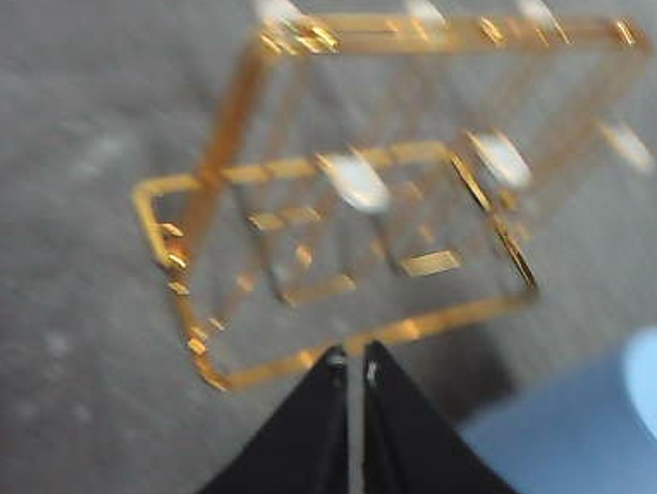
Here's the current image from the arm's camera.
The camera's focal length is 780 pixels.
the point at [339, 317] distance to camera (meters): 0.446
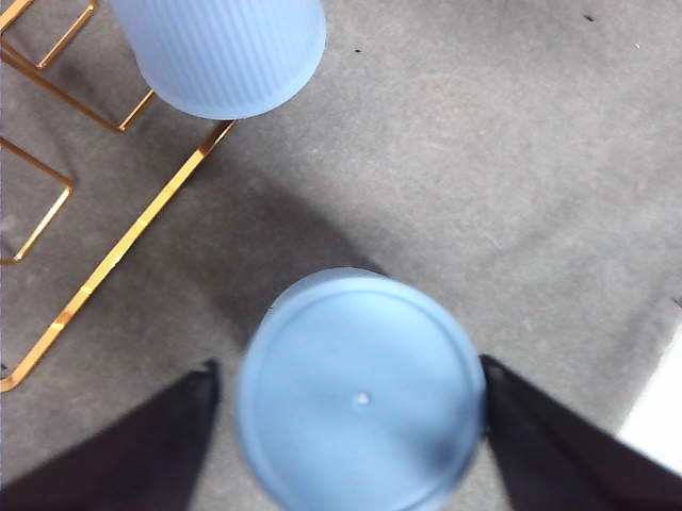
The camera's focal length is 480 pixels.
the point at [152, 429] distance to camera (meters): 0.089
